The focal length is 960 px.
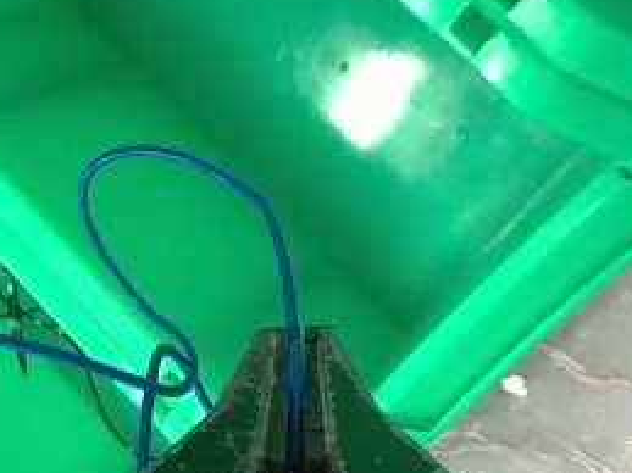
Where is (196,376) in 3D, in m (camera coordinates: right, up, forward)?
(-0.028, -0.033, 0.224)

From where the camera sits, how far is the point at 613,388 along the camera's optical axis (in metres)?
0.262

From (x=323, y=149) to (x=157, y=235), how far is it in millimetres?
58

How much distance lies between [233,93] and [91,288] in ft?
0.277

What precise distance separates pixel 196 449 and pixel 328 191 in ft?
0.616

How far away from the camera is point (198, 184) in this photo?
10.86 inches

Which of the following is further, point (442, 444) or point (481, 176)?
point (442, 444)

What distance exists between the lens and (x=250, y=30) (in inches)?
10.89

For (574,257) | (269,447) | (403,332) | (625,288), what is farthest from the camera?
(403,332)

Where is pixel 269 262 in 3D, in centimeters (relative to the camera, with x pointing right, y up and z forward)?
(-1.3, -0.7, 27.1)

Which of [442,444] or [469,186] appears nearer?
[469,186]

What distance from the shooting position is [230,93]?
0.286m

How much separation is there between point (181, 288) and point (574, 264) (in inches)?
3.79

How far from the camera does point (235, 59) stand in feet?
0.924

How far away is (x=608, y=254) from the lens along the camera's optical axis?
21.3cm

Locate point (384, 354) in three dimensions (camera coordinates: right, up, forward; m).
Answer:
(0.019, -0.033, 0.268)

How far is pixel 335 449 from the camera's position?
0.097 m

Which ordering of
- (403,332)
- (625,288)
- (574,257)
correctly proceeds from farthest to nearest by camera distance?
(403,332), (625,288), (574,257)

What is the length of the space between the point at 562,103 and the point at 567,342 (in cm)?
11.1

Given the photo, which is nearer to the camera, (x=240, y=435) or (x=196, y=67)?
(x=240, y=435)

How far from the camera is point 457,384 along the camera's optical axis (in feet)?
0.786

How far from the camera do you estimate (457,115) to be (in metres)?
0.256

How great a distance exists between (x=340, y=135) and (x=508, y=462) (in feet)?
0.358
